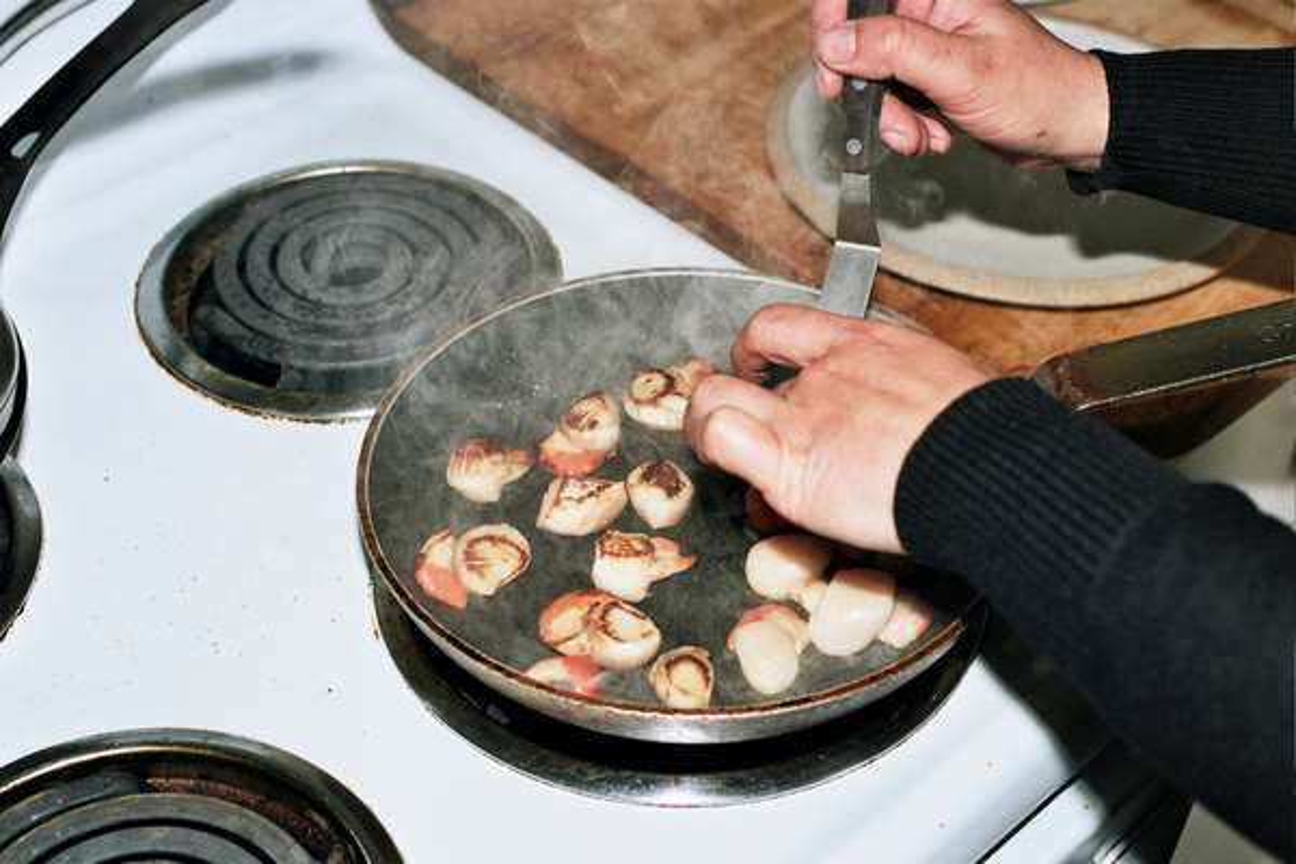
As the crow flies, the burner drip pan @ (664, 761) to the frying pan @ (523, 409) is 19.6 cm.
Relative to the camera, the chrome burner ring @ (331, 284) sits at a depth of 98.6 cm.
The distance between the lens and point (519, 27) is 111.4 cm.
The camera sees point (1055, 426) at a depth of 71.3 cm.
The estimated depth of the white plate @ (1003, 212) from the camera is 102.0 cm.
Seen from the camera, the burner drip pan @ (664, 761) lies at a depth of 80.5 cm.
